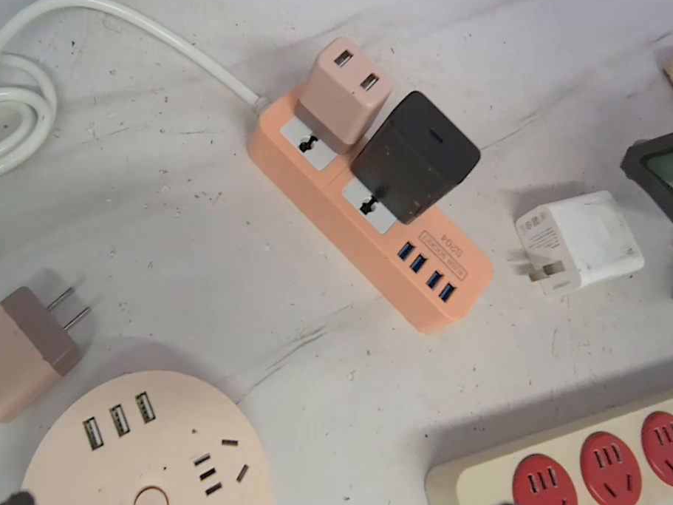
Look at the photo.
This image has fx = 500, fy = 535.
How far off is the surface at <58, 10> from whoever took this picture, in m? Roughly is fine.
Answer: It's 0.30 m away.
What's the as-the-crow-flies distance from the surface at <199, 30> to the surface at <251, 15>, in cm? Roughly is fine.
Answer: roughly 4 cm
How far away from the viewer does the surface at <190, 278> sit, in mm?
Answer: 271 mm or so.
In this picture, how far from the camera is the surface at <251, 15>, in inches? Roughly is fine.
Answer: 14 in from the camera.
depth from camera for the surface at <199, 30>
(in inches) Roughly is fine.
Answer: Maybe 13 in.
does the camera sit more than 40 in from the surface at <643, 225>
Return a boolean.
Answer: False
